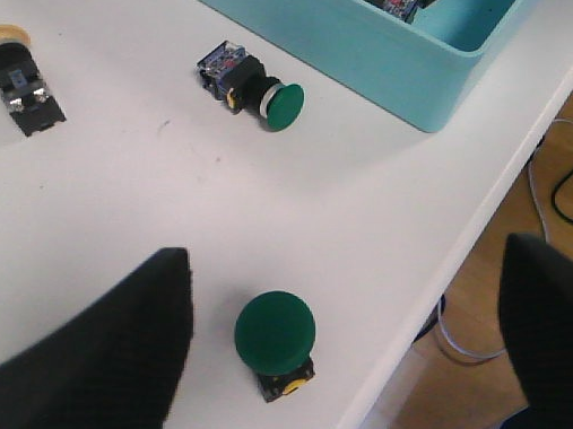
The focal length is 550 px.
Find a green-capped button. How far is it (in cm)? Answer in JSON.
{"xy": [274, 326], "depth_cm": 26.2}
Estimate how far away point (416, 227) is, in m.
0.38
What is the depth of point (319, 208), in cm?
38.3
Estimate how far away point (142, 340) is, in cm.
8.7
